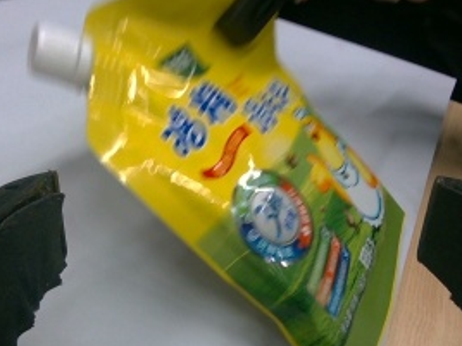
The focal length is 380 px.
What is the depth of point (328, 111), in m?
0.351
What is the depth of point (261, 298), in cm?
15.5
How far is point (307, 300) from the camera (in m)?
0.154
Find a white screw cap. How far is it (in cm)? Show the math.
Pixel: (56, 52)
Endpoints: (29, 44), (90, 64)
Span in pixels = sqrt((90 - 29)^2 + (64 - 44)^2) = 64 px
Physical span: about 2.8 cm
Distance from the camera = focal length * physical span / span in pixels = 380 * 2.8 / 64 = 16.6 cm
